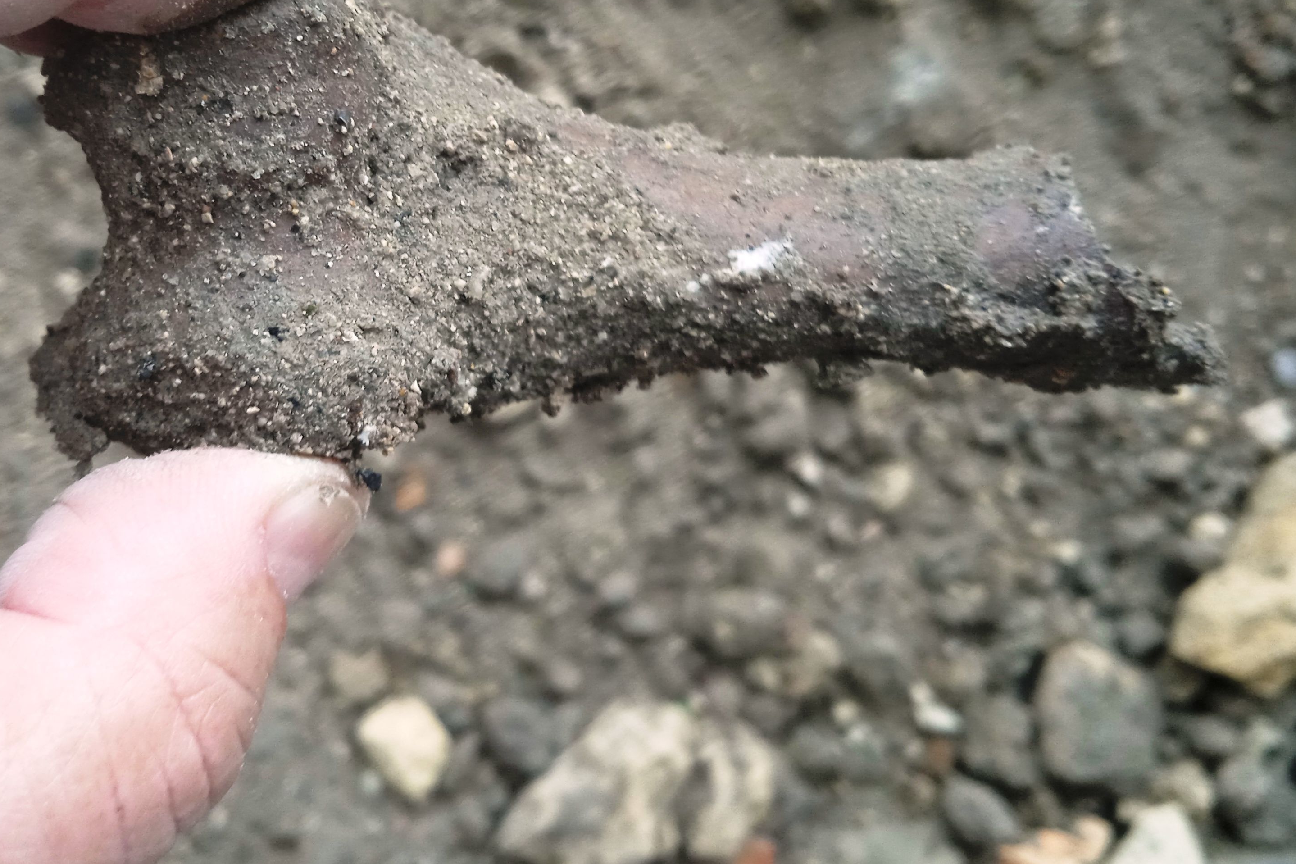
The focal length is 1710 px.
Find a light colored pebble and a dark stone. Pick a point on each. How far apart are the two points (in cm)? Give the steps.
Light colored pebble: at (406, 745), depth: about 40.8 cm
Dark stone: at (1097, 719), depth: about 43.2 cm
Difference in the image plane: about 17.1 cm
Depth difference = 43.2 - 40.8 = 2.4 cm
Straight-line distance = sqrt(difference in the image plane^2 + depth difference^2) = sqrt(17.1^2 + 2.4^2) = 17.3 cm
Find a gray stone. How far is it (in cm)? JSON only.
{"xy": [607, 798], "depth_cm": 40.7}
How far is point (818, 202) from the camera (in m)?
0.335
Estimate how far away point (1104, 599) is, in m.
0.445
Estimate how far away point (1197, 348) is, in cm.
32.9
